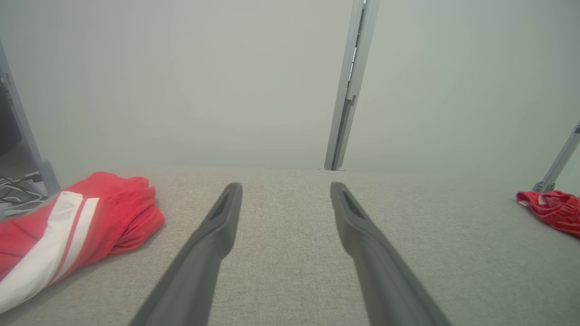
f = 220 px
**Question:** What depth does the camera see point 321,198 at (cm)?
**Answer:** Roughly 37.4 centimeters

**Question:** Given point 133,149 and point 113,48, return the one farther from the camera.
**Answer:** Point 133,149

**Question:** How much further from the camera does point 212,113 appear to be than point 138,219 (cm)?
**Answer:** Roughly 43.8 centimeters

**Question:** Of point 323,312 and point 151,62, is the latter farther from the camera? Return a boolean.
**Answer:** True

